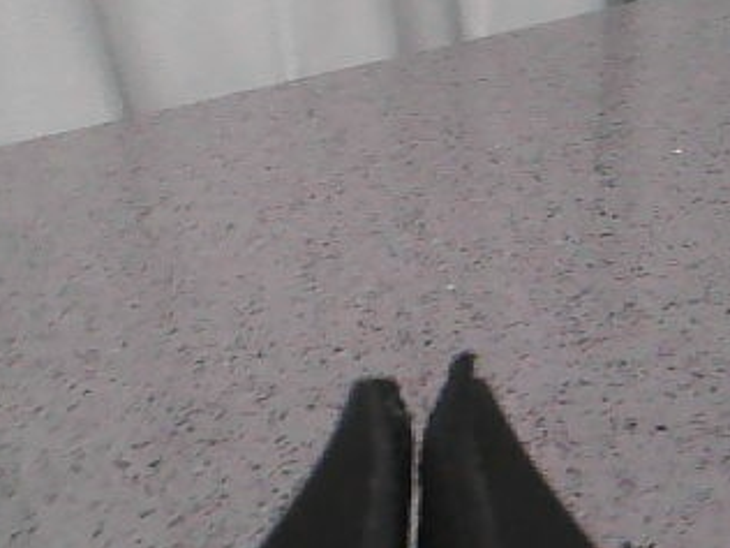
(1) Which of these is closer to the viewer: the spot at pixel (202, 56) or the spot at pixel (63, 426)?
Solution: spot at pixel (63, 426)
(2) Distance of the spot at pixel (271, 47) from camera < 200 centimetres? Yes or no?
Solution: yes
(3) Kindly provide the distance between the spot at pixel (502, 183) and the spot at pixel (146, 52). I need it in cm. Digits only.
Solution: 22.9
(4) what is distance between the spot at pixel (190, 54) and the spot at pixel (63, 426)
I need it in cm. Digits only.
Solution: 27.9
